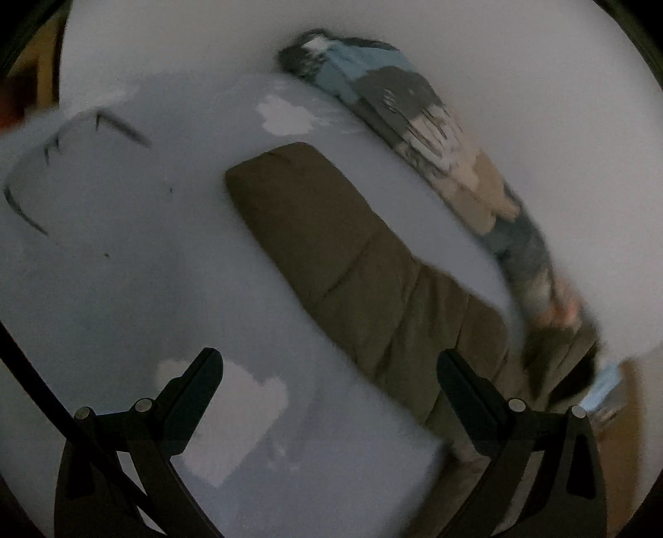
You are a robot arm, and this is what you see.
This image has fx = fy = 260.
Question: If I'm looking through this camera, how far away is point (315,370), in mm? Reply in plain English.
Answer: Seen from the camera, point (315,370) lies at a depth of 190 millimetres.

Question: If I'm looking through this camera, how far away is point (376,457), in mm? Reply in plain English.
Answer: Seen from the camera, point (376,457) lies at a depth of 178 millimetres.

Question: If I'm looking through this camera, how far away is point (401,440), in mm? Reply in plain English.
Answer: Seen from the camera, point (401,440) lies at a depth of 198 millimetres.

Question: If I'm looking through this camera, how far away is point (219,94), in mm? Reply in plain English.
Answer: Seen from the camera, point (219,94) lies at a depth of 271 millimetres.

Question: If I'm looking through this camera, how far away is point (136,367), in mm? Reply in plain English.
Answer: Seen from the camera, point (136,367) lies at a depth of 121 millimetres.

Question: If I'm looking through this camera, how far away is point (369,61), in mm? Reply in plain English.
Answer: Seen from the camera, point (369,61) lies at a depth of 394 millimetres.

